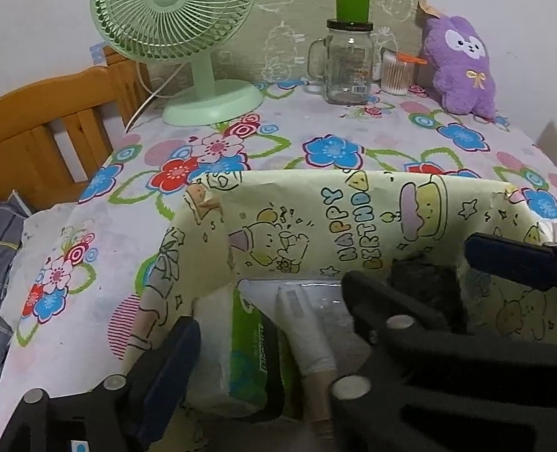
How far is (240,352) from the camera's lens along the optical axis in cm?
11.4

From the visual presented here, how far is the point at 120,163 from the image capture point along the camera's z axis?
0.385 metres

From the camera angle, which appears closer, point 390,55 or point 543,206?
point 543,206

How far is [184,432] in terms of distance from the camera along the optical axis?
0.106 metres

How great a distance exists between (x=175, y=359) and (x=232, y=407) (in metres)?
0.037

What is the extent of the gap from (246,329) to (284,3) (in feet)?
1.859

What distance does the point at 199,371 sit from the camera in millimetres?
107

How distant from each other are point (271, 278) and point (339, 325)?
0.185 ft

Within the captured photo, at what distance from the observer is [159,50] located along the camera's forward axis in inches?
12.87

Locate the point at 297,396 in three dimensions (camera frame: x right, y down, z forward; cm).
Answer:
(0.9, 8.8, 14.2)

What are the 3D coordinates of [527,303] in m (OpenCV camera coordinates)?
(0.133, 0.040, 0.121)

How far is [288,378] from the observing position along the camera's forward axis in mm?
141

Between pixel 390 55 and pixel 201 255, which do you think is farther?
pixel 390 55

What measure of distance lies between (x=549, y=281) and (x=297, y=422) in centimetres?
14.1

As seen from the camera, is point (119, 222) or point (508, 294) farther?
point (119, 222)

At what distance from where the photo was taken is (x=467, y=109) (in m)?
0.443

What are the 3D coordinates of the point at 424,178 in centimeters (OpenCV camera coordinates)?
(8.0, -2.7, 15.4)

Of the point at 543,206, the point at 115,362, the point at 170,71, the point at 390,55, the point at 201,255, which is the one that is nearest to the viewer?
the point at 201,255

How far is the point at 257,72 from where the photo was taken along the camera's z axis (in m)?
0.560

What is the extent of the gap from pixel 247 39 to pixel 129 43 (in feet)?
0.871

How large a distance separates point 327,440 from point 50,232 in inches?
20.80

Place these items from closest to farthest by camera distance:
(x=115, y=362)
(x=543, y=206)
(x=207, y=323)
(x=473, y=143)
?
(x=207, y=323)
(x=115, y=362)
(x=543, y=206)
(x=473, y=143)

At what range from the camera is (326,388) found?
0.137 meters
